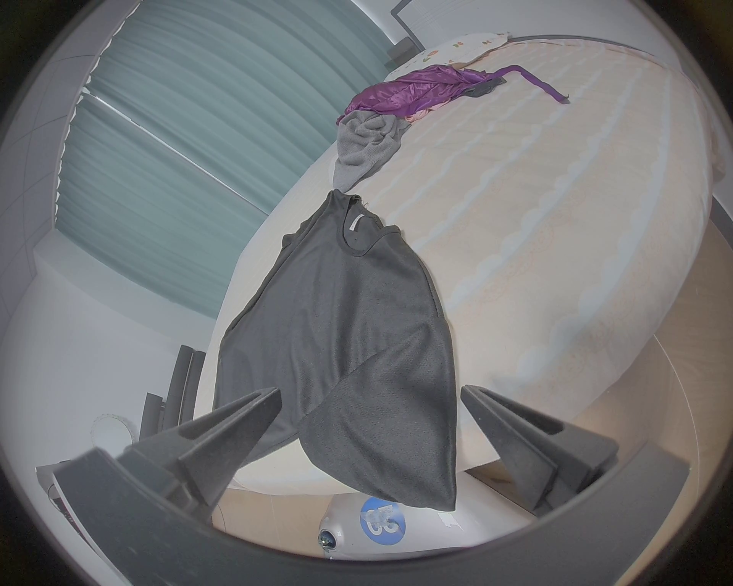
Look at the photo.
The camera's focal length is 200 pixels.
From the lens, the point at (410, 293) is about 0.183 metres away.
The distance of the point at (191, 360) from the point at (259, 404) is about 2.565 metres.
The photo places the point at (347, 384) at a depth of 0.183 metres.
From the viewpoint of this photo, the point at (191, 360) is 1.670 metres away.
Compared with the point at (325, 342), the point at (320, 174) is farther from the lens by 0.496 metres.
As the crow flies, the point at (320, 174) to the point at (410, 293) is 0.766 metres.
